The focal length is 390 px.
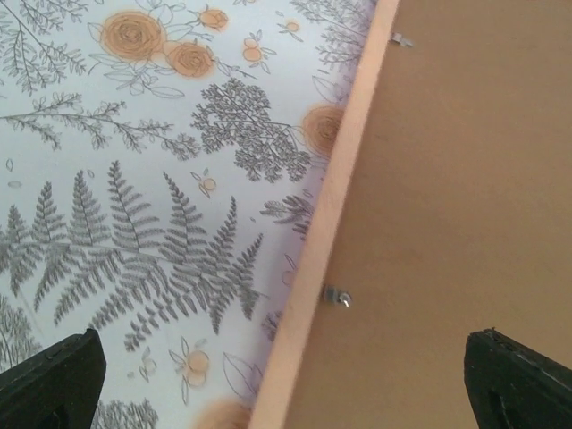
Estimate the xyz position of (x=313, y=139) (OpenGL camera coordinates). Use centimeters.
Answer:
(1.8, 5.0, -25.8)

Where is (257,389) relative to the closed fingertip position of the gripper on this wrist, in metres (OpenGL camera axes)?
(-0.014, -0.058, -0.108)

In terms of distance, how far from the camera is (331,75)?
27.8cm

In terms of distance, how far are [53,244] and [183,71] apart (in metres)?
0.13

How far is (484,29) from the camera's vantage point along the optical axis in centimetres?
31.5

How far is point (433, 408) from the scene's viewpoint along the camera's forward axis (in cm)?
21.8

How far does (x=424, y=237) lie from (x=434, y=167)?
2.00 inches

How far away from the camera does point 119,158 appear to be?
0.734ft

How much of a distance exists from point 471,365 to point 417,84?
0.767ft

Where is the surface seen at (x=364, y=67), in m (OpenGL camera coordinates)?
(0.055, 0.104, -0.274)

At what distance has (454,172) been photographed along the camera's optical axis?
0.27 m

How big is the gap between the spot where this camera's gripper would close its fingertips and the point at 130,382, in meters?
0.13

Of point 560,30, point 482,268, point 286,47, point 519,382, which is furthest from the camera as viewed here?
point 560,30

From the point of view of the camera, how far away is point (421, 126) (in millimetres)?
271

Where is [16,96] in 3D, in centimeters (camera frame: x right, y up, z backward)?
(-15.9, 7.0, -22.1)

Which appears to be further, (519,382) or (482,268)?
(482,268)

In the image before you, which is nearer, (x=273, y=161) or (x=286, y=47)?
(x=273, y=161)

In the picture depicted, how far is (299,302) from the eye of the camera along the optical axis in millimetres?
213

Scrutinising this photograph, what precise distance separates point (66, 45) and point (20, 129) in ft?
0.21

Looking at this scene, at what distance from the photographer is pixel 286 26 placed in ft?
0.93

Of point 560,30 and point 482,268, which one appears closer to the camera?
point 482,268

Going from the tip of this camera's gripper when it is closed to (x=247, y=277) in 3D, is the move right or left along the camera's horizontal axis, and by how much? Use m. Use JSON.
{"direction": "left", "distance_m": 0.021}

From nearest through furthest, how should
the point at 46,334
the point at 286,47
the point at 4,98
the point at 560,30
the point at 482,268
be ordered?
the point at 46,334 → the point at 4,98 → the point at 482,268 → the point at 286,47 → the point at 560,30

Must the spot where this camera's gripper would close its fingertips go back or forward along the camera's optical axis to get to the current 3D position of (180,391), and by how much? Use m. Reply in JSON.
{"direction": "forward", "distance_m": 0.099}

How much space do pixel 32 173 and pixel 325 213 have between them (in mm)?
168

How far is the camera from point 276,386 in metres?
0.19

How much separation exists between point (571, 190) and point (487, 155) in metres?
0.07
